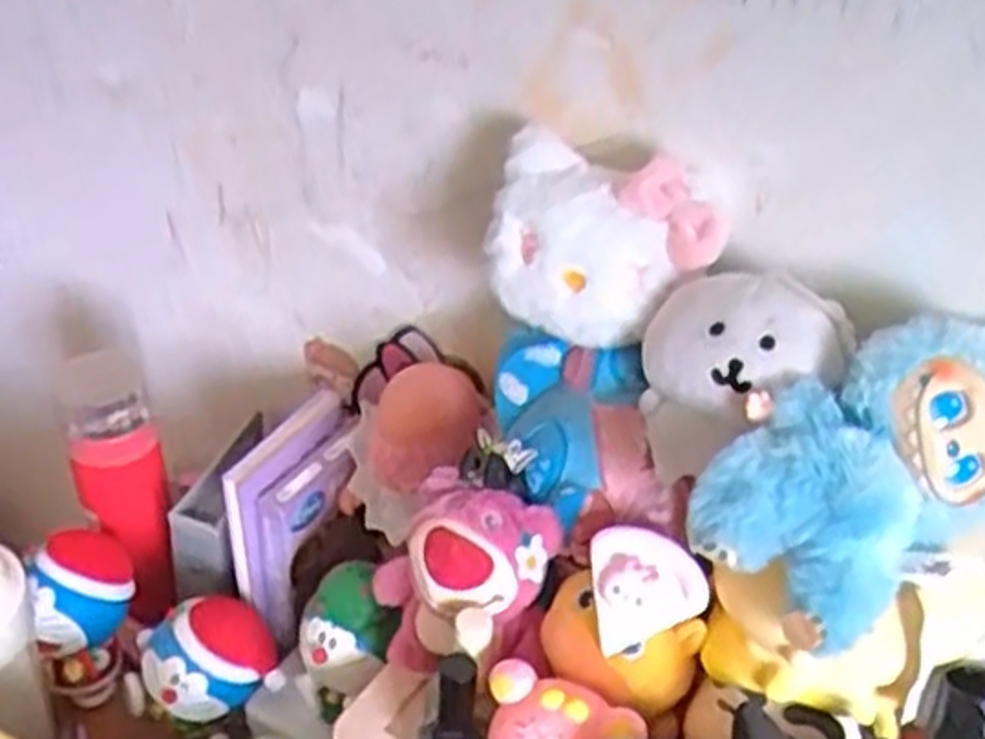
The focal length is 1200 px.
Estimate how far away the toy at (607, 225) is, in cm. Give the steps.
Endpoints: (493, 202), (721, 253)
Actual size ≈ 10.5 cm
Apparent size = √((721 - 493)² + (253 - 202)²) = 234 px
Distance from the camera = focal length × actual size / apparent size = 1200 × 10.5 / 234 = 53.8 cm
